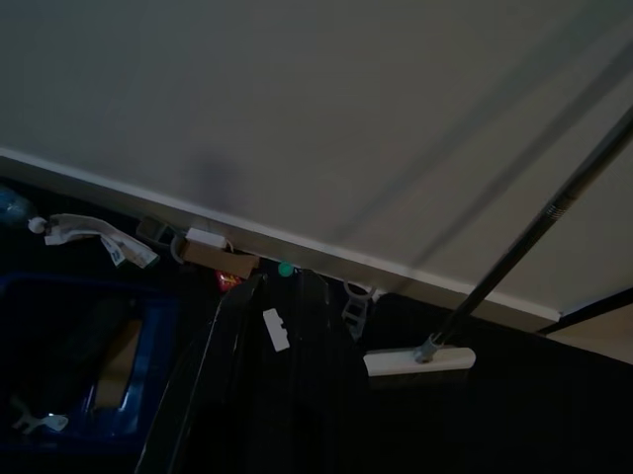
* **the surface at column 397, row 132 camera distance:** 50 centimeters
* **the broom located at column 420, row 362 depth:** 71 centimeters
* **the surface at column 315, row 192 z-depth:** 64 centimeters
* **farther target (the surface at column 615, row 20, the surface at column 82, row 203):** The surface at column 82, row 203
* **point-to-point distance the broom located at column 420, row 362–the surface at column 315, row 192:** 36 centimeters
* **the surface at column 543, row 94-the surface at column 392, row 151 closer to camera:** The surface at column 543, row 94
